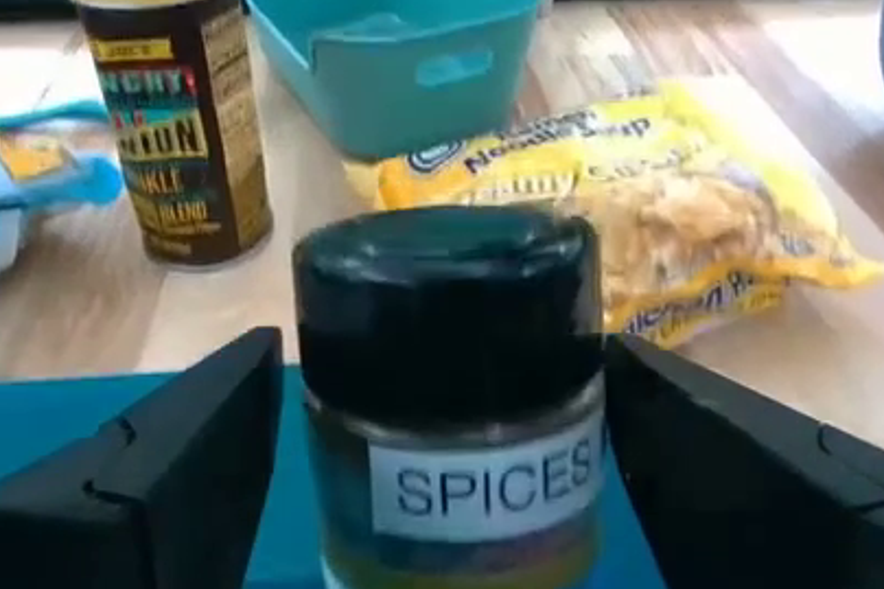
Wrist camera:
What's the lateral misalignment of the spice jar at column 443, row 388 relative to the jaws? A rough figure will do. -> 3 mm to the left
